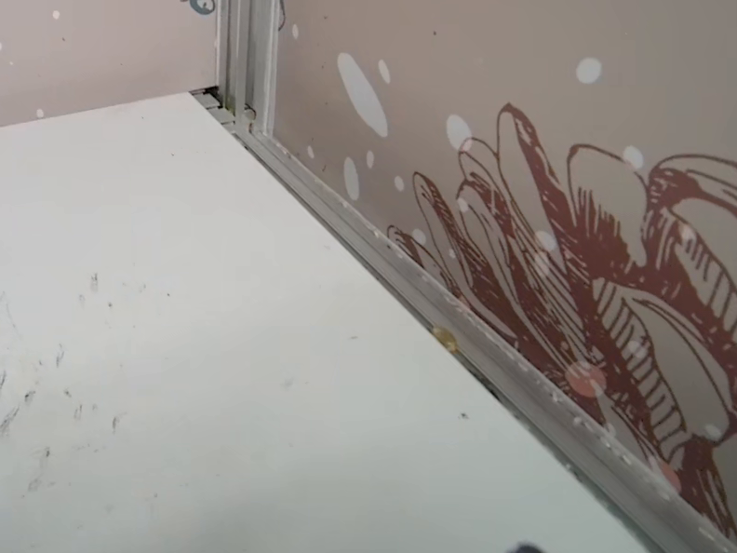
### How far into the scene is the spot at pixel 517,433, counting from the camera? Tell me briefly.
Estimated at 11.3 inches.

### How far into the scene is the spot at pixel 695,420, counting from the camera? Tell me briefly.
Estimated at 12.5 inches.

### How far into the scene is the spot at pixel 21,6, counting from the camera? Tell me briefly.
Estimated at 15.8 inches.

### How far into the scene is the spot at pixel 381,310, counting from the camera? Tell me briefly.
Estimated at 12.9 inches.

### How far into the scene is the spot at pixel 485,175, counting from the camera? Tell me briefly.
Estimated at 14.3 inches.

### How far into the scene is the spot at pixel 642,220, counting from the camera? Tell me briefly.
Estimated at 11.9 inches.

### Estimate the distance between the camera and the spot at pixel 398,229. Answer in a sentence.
The camera is 17.2 inches from the spot at pixel 398,229.

